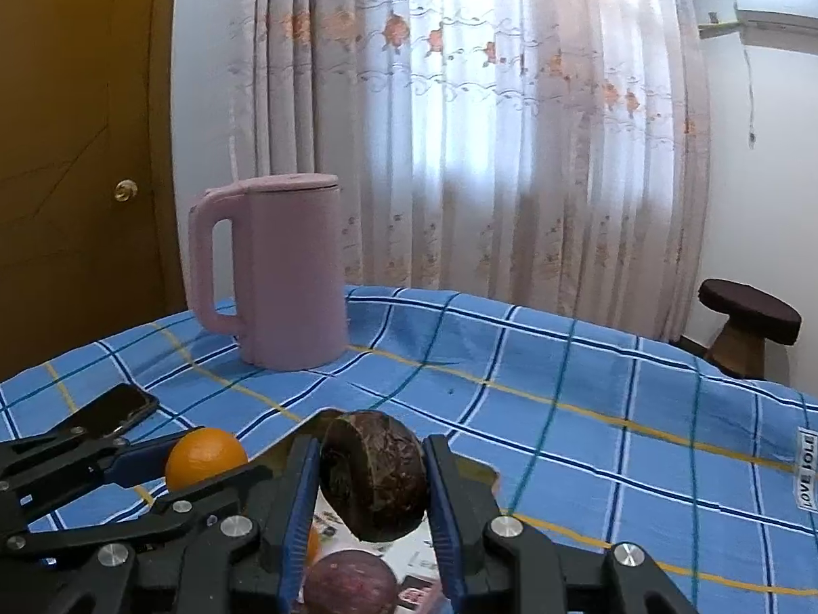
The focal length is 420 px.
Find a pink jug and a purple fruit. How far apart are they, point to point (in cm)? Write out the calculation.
Pink jug: at (288, 323), depth ≈ 46.1 cm
Purple fruit: at (352, 589), depth ≈ 17.6 cm
Offset across the image ≈ 16.1 cm
Depth offset = 46.1 - 17.6 = 28.5 cm
Straight-line distance = sqrt(offset across the image^2 + depth offset^2) = sqrt(16.1^2 + 28.5^2) = 32.7 cm
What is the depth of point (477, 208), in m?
1.244
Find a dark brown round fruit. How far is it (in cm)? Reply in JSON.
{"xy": [374, 480], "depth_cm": 9.9}
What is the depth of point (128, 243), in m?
0.956
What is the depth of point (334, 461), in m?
0.113
